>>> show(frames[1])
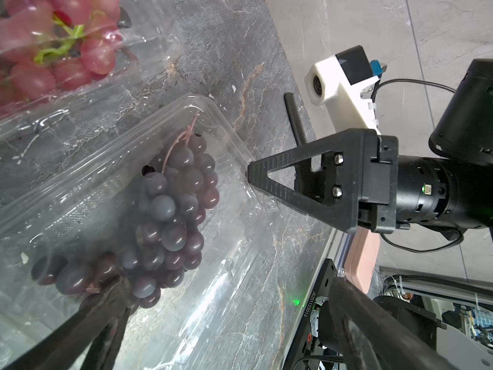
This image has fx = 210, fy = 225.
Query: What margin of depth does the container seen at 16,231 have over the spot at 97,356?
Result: 4.8 centimetres
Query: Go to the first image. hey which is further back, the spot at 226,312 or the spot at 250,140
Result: The spot at 250,140
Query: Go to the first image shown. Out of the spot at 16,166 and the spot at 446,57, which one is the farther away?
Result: The spot at 446,57
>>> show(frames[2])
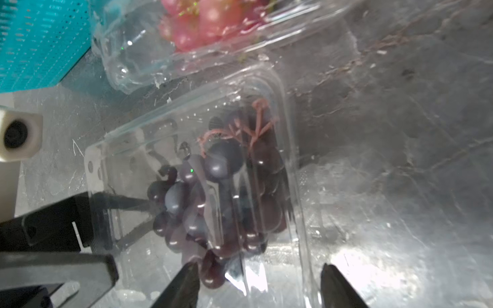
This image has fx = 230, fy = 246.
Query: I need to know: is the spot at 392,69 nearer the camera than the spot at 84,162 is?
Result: Yes
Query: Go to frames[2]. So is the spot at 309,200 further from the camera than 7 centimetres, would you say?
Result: Yes
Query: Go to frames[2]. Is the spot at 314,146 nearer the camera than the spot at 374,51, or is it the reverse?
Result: The spot at 374,51
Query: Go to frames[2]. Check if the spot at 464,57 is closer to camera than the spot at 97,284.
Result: Yes
